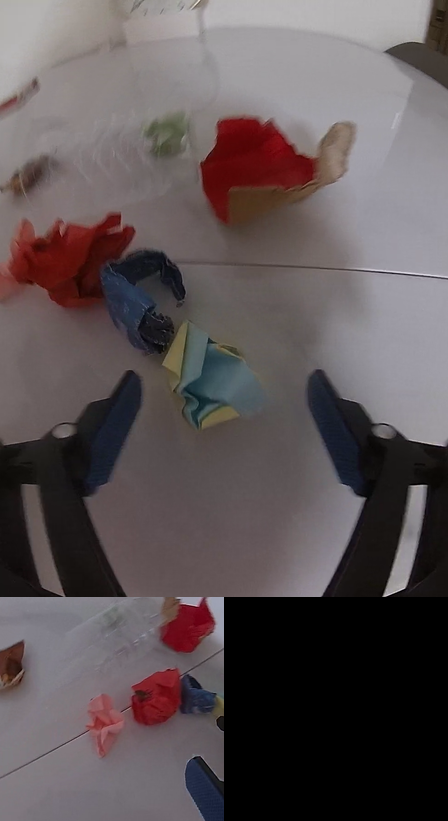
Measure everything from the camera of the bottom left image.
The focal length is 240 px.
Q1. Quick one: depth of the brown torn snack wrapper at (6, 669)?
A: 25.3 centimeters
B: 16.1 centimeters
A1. A

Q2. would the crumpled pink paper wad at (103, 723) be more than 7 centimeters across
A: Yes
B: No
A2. B

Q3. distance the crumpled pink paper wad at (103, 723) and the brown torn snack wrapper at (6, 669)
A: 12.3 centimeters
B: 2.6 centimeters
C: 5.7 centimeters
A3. A

